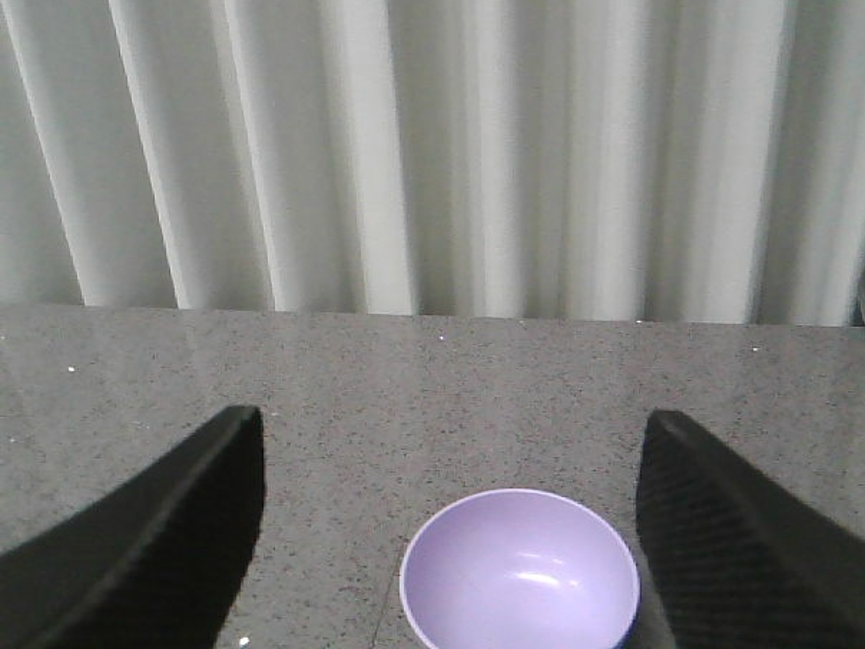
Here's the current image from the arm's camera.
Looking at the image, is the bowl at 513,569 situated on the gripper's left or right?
Right.

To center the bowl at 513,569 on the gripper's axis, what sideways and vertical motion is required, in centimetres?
3.8 centimetres to the right and 26.1 centimetres down.

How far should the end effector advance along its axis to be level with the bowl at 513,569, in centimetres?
25.8 centimetres.

